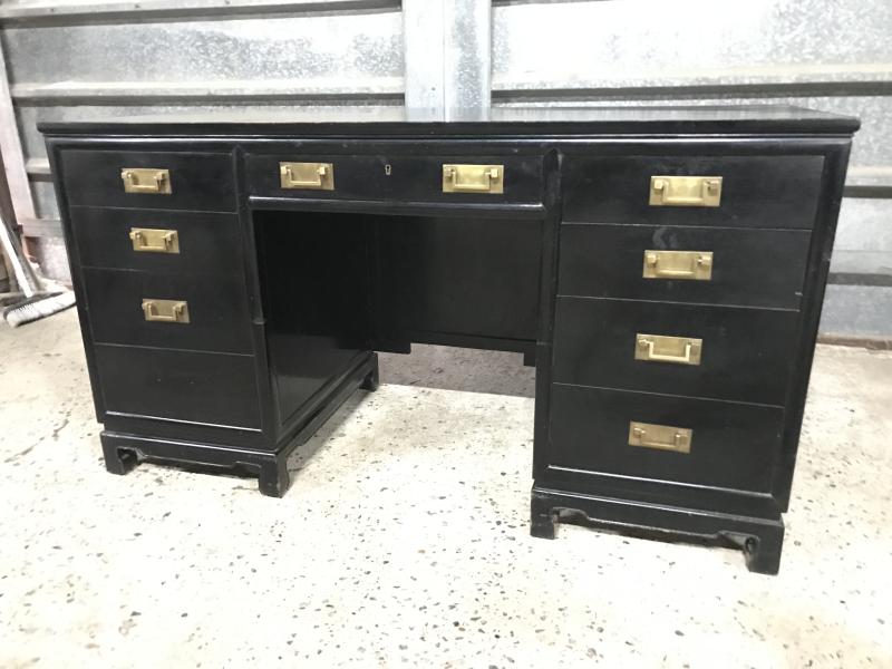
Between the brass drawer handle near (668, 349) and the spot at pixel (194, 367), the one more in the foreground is the brass drawer handle near (668, 349).
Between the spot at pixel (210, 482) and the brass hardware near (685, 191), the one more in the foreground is the brass hardware near (685, 191).
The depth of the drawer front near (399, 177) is 6.0 ft.
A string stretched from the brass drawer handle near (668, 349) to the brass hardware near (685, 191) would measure 0.9 ft.
